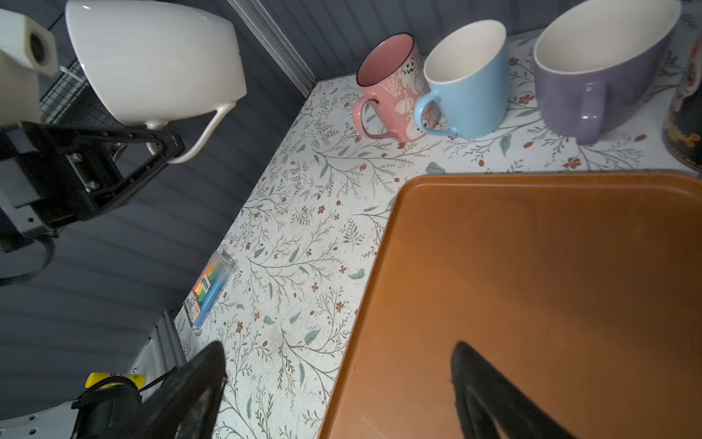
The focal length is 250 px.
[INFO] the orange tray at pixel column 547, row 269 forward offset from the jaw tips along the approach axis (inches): 4.6
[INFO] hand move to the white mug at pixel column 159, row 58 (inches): 5.0 to the left; 4.0 up; 5.8 forward
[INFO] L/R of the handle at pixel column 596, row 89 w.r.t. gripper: right
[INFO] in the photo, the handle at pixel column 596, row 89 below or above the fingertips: above
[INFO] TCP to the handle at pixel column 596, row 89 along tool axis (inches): 6.3
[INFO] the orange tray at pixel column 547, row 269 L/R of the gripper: right
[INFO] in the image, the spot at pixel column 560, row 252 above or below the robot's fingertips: above
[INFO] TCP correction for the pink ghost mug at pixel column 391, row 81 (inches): 2.8 to the right; 3.4 up
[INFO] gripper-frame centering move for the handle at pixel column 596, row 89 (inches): 8.4 to the right; 3.2 up
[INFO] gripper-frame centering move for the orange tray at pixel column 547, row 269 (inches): 7.7 to the right; 2.2 down
